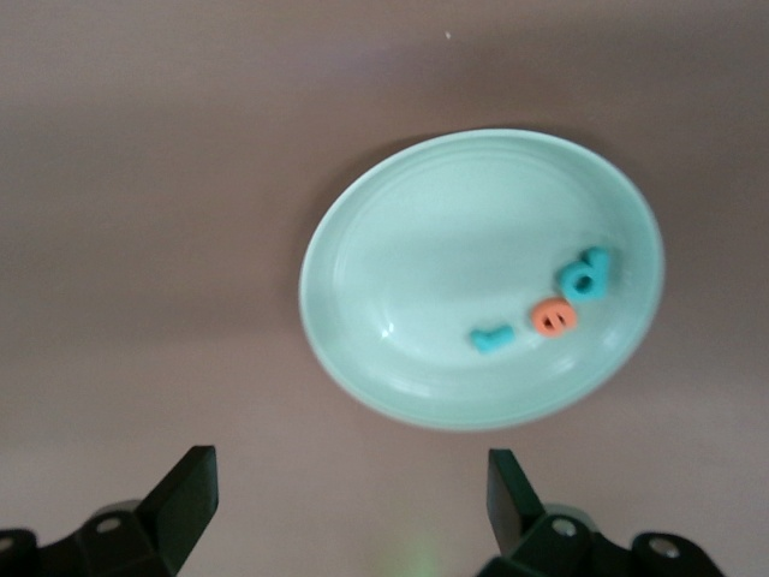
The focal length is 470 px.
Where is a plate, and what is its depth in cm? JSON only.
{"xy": [471, 231], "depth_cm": 26.1}
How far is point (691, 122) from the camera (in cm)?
22.9
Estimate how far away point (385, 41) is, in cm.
21.3
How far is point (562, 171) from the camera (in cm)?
23.4
